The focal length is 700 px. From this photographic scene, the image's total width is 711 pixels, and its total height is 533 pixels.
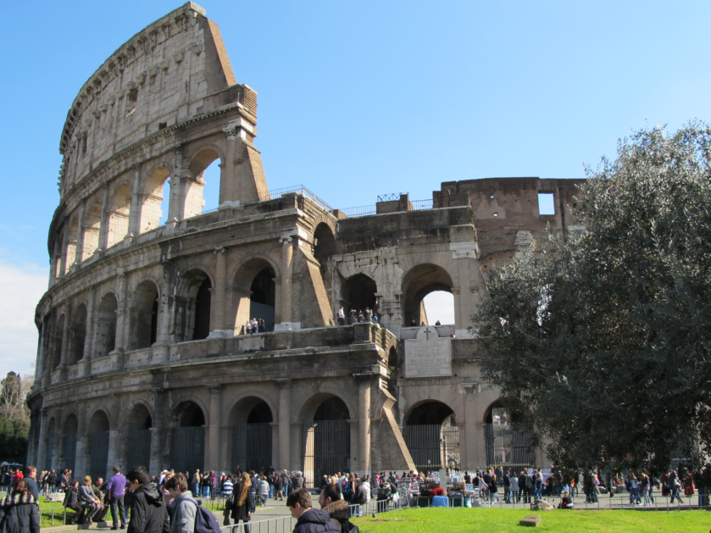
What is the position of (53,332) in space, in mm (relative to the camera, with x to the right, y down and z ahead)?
(-14394, 3153, 33601)

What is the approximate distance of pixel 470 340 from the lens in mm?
23816

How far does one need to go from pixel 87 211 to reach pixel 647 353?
2932cm

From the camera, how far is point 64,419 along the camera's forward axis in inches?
1176

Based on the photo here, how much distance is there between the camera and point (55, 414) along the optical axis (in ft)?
99.9

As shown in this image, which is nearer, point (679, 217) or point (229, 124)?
point (679, 217)

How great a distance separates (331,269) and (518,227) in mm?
7511

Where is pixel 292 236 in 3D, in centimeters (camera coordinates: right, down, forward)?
(-212, -100, 2369)

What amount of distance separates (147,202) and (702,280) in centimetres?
2456

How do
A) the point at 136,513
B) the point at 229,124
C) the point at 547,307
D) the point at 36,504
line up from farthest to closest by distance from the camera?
1. the point at 229,124
2. the point at 547,307
3. the point at 36,504
4. the point at 136,513

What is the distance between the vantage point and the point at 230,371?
23.4 m

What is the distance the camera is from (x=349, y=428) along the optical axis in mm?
22478

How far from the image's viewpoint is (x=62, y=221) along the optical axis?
117 ft

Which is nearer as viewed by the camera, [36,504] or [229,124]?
[36,504]

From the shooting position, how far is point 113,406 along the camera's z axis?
2651 cm

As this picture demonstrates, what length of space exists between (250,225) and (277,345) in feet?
14.3

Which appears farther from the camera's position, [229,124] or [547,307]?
[229,124]

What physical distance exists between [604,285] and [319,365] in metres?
14.4

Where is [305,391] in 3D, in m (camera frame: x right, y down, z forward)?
(-1.60, 3.98, 22.44)

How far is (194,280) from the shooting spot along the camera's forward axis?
26.3 metres

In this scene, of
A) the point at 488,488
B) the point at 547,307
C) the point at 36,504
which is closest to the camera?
the point at 36,504

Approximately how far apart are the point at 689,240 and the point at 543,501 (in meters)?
11.5

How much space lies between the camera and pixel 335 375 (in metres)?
22.0
